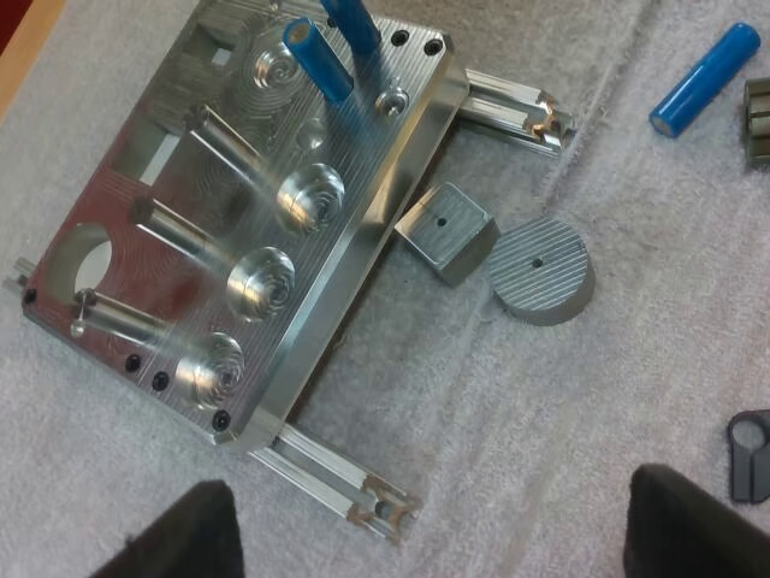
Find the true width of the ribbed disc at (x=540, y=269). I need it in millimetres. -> I'd say 49 mm.
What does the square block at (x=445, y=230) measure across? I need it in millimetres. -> Approximately 48 mm.
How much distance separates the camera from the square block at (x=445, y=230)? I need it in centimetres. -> Looks like 39 cm.
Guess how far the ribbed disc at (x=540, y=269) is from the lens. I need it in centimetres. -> I'd estimate 36 cm.
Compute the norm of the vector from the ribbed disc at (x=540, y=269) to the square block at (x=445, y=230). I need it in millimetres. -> Somewhere around 56 mm.
